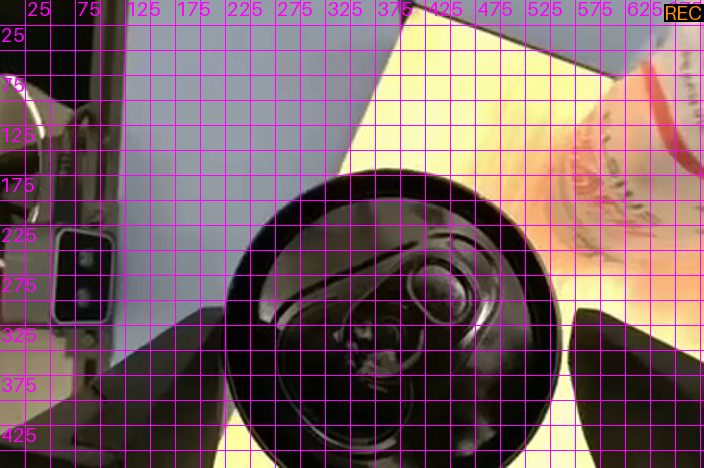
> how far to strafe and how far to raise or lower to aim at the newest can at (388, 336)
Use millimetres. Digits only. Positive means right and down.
(-4, +0)
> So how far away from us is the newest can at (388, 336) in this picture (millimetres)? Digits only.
109
